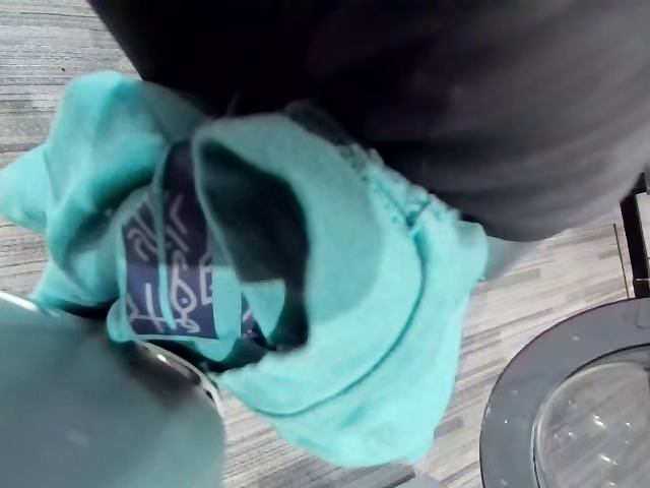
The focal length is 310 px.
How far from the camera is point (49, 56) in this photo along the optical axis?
52.8cm

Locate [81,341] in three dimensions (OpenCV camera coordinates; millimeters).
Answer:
(-65, 22, 79)

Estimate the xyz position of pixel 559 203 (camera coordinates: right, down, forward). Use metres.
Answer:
(0.049, -0.011, 0.067)

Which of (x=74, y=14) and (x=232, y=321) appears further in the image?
(x=74, y=14)

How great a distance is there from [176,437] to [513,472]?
1.865 feet

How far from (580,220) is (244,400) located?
93mm

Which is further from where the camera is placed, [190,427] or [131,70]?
[131,70]

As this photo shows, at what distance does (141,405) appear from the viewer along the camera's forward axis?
7.5cm

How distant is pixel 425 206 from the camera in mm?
59

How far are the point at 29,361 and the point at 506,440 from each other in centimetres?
59.9

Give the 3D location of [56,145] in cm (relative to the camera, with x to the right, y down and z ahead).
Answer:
(-6.6, -2.6, 7.3)

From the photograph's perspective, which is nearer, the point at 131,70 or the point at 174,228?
the point at 174,228

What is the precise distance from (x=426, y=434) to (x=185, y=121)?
0.321ft

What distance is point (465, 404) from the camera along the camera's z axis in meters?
0.842

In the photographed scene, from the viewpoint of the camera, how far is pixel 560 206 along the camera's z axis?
6.8cm

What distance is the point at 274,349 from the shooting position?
0.068 metres

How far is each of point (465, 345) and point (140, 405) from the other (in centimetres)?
92.0

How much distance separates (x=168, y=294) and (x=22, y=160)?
67 mm

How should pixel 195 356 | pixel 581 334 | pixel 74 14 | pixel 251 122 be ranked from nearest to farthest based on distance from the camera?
pixel 251 122
pixel 195 356
pixel 581 334
pixel 74 14

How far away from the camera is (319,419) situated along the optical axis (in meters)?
0.074

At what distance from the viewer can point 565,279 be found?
1.088 m

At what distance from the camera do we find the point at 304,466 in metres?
0.649

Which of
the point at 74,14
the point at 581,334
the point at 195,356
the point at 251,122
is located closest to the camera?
the point at 251,122
